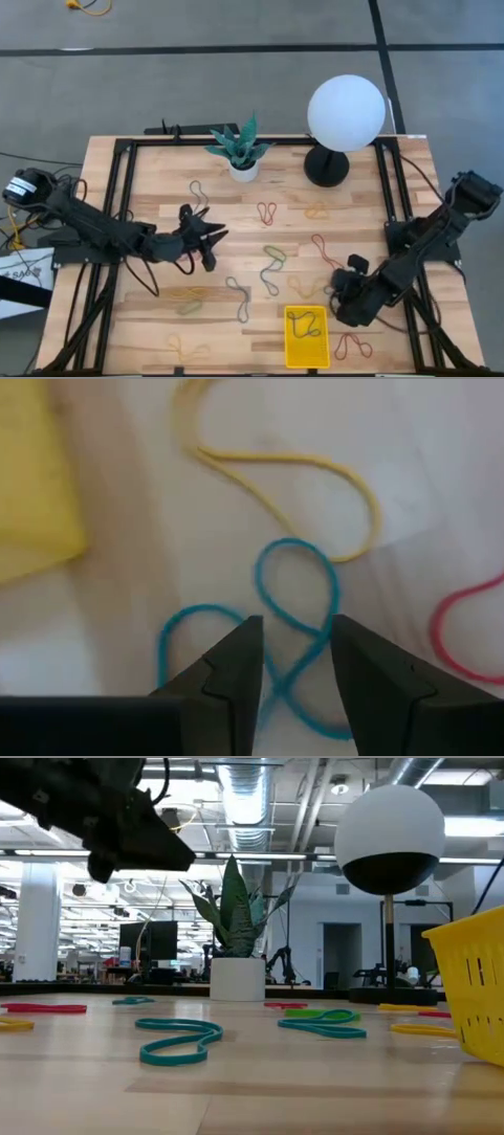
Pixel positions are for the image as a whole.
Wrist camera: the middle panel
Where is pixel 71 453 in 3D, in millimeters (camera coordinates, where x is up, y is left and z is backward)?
(42, 66, -128)

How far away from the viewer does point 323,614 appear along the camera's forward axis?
4.41 inches

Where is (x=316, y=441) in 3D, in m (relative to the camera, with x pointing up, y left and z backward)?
(0.044, -0.023, -0.118)

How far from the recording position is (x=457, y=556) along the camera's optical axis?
0.109m

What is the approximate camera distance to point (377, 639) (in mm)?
84

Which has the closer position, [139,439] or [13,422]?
[13,422]

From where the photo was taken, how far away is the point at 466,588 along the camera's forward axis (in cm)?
10.8

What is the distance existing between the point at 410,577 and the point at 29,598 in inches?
5.21

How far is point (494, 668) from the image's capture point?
104 mm

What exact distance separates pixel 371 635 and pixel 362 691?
1.6 cm

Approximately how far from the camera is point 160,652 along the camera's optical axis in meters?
0.117

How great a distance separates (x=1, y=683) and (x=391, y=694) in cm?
13.0

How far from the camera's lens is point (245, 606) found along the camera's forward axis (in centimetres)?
11.5

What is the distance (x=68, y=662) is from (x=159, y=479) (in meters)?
0.071

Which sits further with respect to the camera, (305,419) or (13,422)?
(305,419)

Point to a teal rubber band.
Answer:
(291, 604)

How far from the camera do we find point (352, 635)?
8.7 cm
